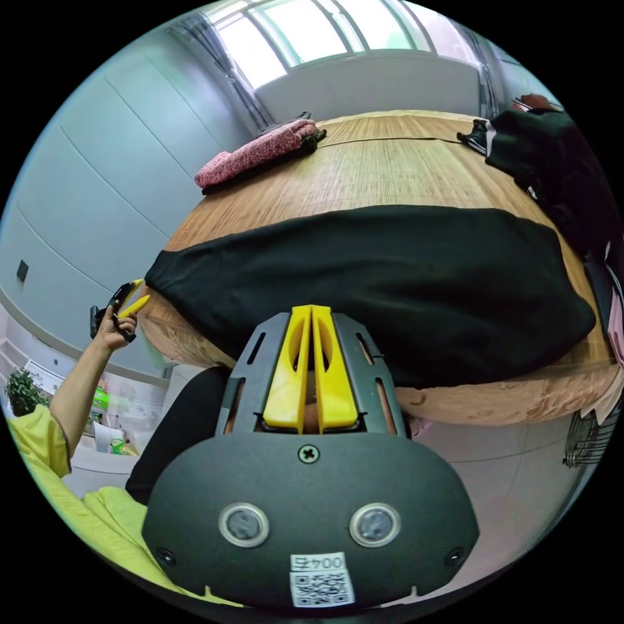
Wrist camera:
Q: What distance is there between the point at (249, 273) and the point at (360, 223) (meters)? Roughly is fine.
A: About 0.21 meters.
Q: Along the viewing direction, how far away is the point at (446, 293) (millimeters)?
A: About 154 millimeters.
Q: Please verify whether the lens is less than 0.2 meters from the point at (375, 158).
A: Nope.
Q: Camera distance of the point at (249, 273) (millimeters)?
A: About 308 millimeters.
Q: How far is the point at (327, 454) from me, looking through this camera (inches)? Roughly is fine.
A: About 2 inches.
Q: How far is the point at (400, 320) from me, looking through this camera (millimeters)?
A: About 160 millimeters.
